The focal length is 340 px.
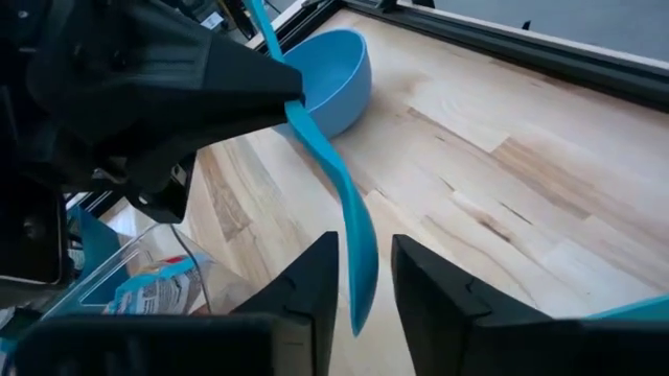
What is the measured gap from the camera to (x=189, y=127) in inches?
5.44

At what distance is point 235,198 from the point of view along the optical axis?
440mm

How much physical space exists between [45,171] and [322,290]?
0.12 metres

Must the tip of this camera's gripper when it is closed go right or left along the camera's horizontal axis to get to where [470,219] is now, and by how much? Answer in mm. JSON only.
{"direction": "right", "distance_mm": 99}

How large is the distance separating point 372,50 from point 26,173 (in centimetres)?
43.5

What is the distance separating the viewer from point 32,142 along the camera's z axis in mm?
116

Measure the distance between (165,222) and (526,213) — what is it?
0.25m

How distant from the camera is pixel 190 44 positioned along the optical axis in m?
0.12

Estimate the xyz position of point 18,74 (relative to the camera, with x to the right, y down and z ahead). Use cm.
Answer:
(-9.9, -3.6, 10.6)

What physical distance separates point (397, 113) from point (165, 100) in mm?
301

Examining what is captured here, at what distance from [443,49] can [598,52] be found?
16.2cm

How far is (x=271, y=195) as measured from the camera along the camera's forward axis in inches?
16.10

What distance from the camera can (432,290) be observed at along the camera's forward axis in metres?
0.07

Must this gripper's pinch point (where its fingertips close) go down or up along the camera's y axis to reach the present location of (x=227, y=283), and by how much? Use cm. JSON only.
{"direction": "down", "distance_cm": 7.1}

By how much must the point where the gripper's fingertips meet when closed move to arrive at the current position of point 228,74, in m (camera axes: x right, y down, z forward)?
(-0.048, -0.060, 0.012)

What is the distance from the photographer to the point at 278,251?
354 mm

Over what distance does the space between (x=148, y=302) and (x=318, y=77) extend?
32.9 cm

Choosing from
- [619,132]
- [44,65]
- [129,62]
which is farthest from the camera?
[619,132]

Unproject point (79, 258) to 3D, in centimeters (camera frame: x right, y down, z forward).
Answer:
(-33.0, 9.0, 43.7)

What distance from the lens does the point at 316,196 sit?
371 mm

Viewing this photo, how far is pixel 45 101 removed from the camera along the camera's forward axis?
97 millimetres

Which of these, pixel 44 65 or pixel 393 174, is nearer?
pixel 44 65

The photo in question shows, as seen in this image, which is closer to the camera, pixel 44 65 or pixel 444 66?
pixel 44 65

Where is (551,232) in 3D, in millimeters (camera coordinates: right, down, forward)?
(154, 30, 239)

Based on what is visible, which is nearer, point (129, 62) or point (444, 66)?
point (129, 62)

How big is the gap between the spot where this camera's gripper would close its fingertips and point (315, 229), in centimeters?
24.0

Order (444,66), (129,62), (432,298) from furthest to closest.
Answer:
(444,66), (129,62), (432,298)
